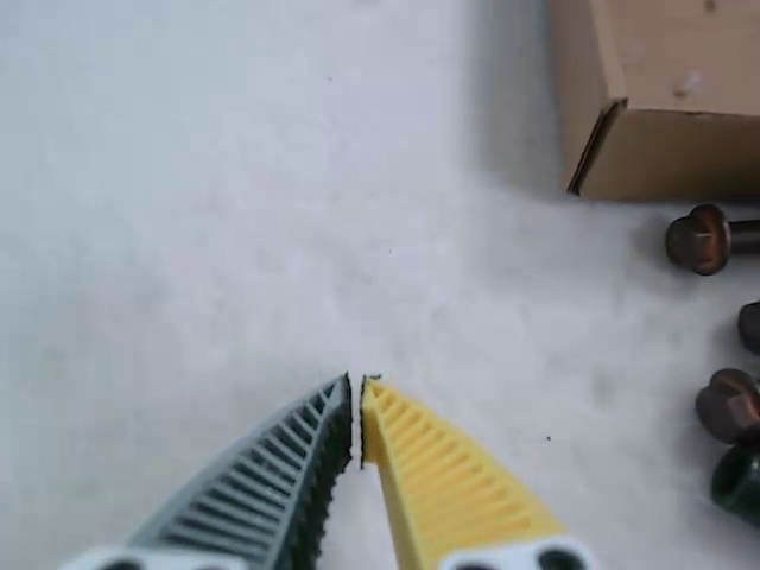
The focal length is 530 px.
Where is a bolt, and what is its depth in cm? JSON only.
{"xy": [701, 240], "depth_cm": 15.8}
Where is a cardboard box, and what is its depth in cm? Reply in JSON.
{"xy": [658, 76], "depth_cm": 19.2}
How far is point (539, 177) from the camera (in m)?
0.185
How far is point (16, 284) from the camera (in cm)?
18.4
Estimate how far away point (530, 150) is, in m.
0.190
